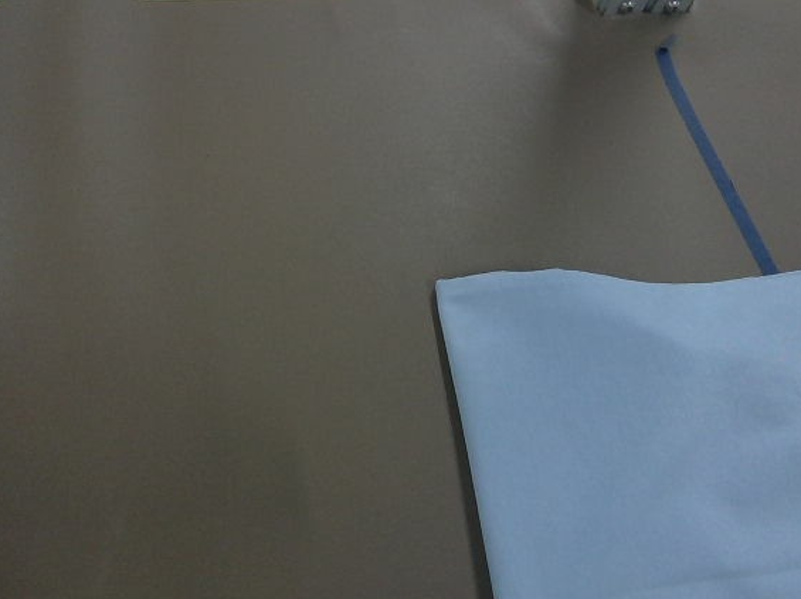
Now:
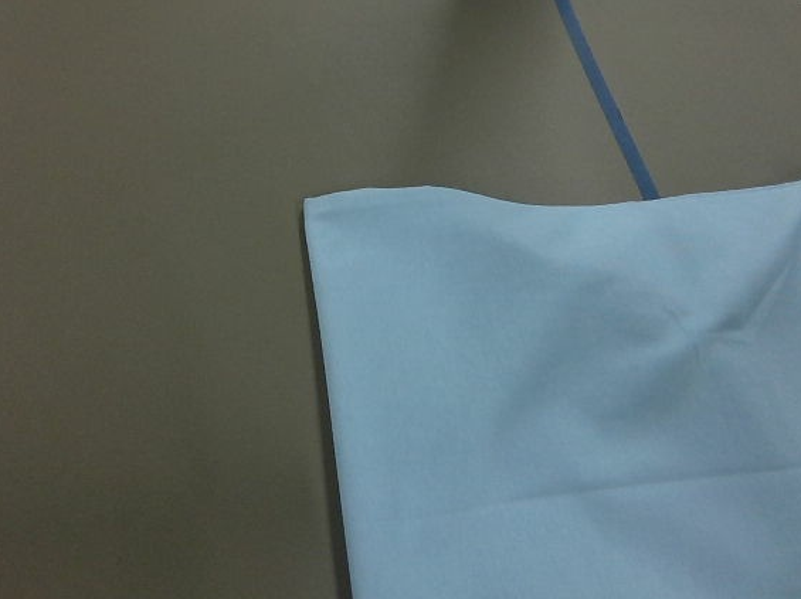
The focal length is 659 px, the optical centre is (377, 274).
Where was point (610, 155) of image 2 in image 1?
[727, 229]
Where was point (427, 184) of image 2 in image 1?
[551, 263]
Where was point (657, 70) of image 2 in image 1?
[766, 140]
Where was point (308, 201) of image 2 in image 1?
[440, 283]
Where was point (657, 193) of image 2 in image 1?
[775, 267]
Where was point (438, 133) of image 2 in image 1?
[558, 211]
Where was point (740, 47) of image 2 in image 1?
out of view
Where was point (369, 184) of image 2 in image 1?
[495, 264]
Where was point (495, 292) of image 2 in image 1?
[627, 374]
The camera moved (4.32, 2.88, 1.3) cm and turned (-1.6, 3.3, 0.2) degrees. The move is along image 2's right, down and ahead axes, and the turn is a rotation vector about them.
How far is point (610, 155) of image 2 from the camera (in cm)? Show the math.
Same point in image 1: (727, 229)
Lens distortion: small
With the camera's turn undone = (727, 229) rotated by (1.6, -3.3, -0.2) degrees = (680, 211)
Shift in x = 680 - 610 = 70 px
Pixels from centre = 680 - 377 = 303 px
Depth = (focal length · move right - pixels from centre · move ahead) / shift = (659 · 4.32 - 303 · 1.3) / 70 = (2846.88 - 393.9) / 70 = 2452.98 / 70 = 35.0 cm
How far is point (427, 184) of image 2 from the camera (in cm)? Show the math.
Same point in image 1: (551, 263)
Lens distortion: small
With the camera's turn undone = (551, 263) rotated by (1.6, -3.3, -0.2) degrees = (511, 244)
Shift in x = 511 - 427 = 84 px
Pixels from centre = 511 - 377 = 134 px
Depth = (focal length · move right - pixels from centre · move ahead) / shift = (659 · 4.32 - 134 · 1.3) / 84 = (2846.88 - 174.2) / 84 = 2672.68 / 84 = 31.8 cm
